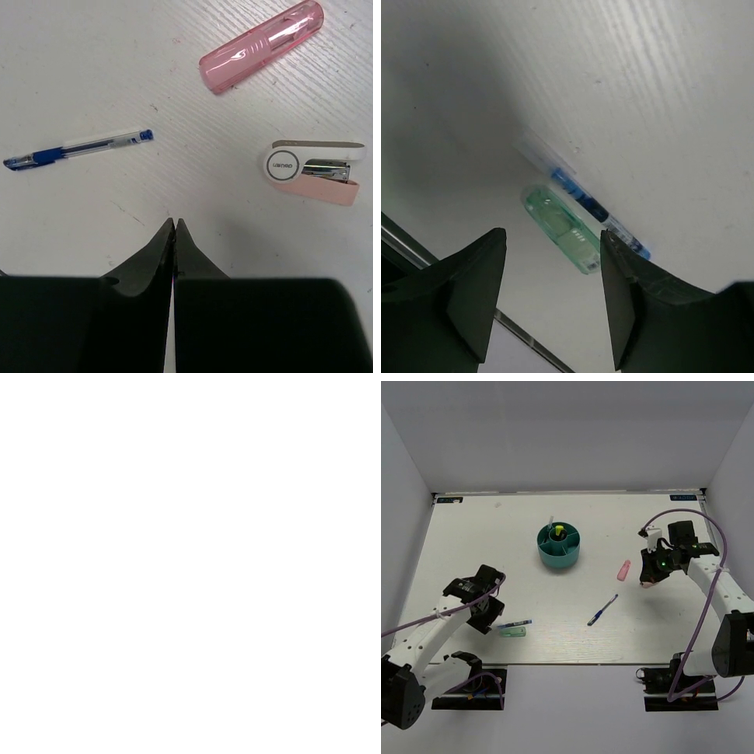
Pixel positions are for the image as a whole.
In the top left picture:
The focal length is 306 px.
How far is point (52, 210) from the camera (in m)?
0.293
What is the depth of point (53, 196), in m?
0.288
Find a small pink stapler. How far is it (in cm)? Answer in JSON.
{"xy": [315, 171], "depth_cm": 20.5}
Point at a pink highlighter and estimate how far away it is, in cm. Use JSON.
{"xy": [262, 47], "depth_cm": 20.0}
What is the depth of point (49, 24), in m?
0.243
